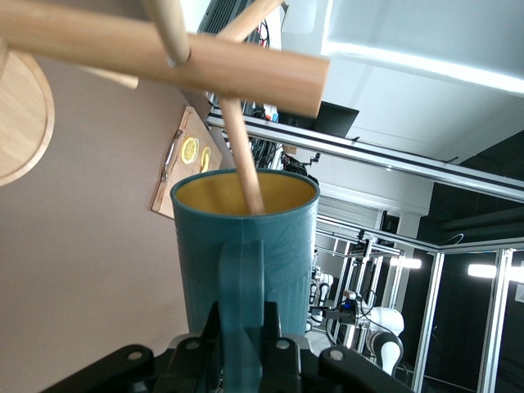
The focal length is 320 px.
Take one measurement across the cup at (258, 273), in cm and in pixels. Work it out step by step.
Actual size ≈ 6.7 cm
Opposite edges: (182, 284), (311, 267)
Size in pixels = √((311 − 182)² + (284 − 267)²) = 130 px
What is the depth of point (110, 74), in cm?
15.1
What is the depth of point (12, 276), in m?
0.354
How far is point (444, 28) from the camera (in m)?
2.435
